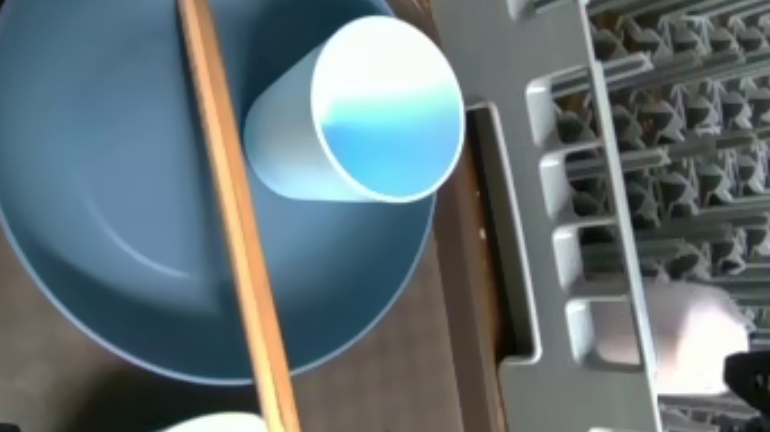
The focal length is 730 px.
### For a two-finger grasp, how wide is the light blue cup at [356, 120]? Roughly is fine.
roughly 9 cm

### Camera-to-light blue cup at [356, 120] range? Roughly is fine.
roughly 35 cm

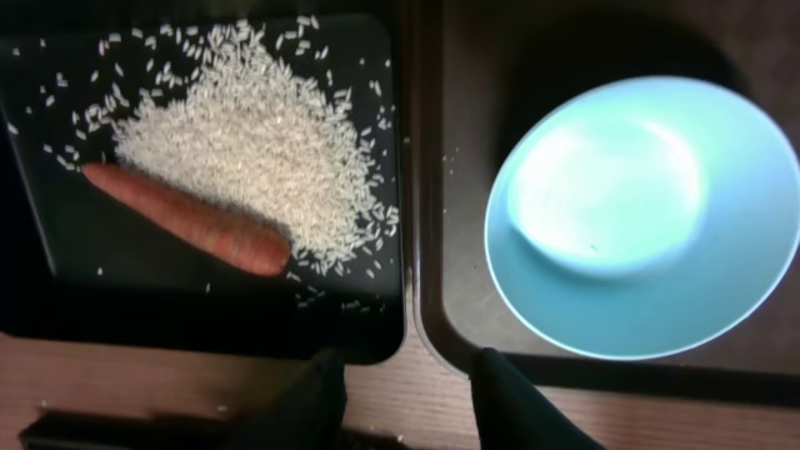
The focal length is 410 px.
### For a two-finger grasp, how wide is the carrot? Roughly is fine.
roughly 2 cm

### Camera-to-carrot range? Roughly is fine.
roughly 22 cm

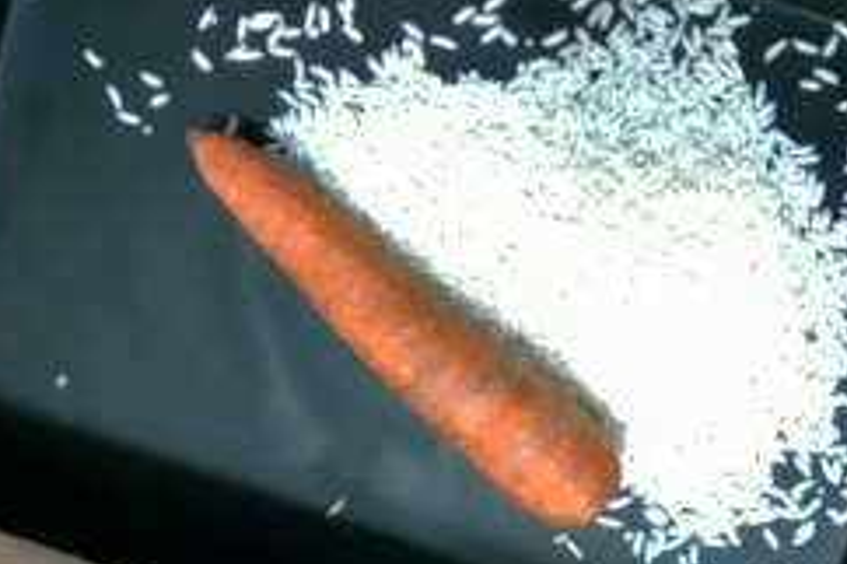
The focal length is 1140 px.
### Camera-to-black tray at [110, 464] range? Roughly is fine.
roughly 30 cm

